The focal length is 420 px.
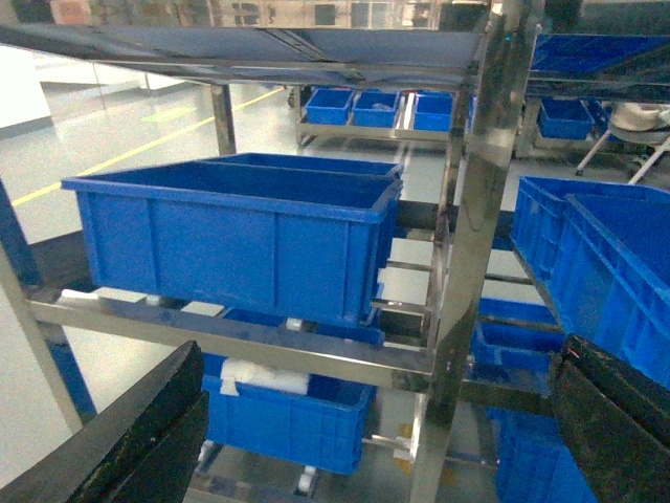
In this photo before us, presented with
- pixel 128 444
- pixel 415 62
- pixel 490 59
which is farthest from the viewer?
pixel 415 62

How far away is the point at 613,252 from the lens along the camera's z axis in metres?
0.480

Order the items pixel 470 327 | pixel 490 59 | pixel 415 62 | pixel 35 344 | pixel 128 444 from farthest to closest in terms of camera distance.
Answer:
pixel 35 344 > pixel 415 62 > pixel 470 327 > pixel 490 59 > pixel 128 444

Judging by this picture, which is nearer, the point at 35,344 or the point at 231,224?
the point at 231,224

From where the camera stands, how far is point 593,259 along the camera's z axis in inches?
21.74

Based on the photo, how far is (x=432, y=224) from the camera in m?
1.215

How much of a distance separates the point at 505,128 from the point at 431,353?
1.000 feet

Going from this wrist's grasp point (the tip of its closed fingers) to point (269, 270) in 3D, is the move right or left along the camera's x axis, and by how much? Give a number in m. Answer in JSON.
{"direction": "left", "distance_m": 0.111}

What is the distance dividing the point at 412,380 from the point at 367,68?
0.466 meters

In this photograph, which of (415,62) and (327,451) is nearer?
(415,62)

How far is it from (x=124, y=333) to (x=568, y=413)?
0.651 m

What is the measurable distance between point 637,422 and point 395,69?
64.5 centimetres

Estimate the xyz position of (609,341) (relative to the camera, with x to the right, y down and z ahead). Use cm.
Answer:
(29.5, 8.9, 46.7)

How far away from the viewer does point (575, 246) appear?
2.055 feet

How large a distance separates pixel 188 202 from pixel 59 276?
1.012 ft

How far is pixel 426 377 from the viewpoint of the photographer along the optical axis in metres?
0.525

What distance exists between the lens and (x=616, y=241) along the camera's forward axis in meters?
0.477

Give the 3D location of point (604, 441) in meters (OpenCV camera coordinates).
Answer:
(0.050, 0.035, 0.080)

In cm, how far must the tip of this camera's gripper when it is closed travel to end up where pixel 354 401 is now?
74.2

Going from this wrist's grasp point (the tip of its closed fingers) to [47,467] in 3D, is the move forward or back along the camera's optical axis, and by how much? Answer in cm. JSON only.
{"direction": "back", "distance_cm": 3.4}

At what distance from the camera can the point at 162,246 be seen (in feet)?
2.033

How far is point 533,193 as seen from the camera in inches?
36.96

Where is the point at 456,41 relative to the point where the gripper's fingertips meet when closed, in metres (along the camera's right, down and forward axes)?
(0.097, -0.226, 0.291)

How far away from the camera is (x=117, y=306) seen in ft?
2.091

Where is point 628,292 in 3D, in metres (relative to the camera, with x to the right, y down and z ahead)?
(0.285, 0.032, 0.420)

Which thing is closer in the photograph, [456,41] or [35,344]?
[456,41]

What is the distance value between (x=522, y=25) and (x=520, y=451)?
699 mm
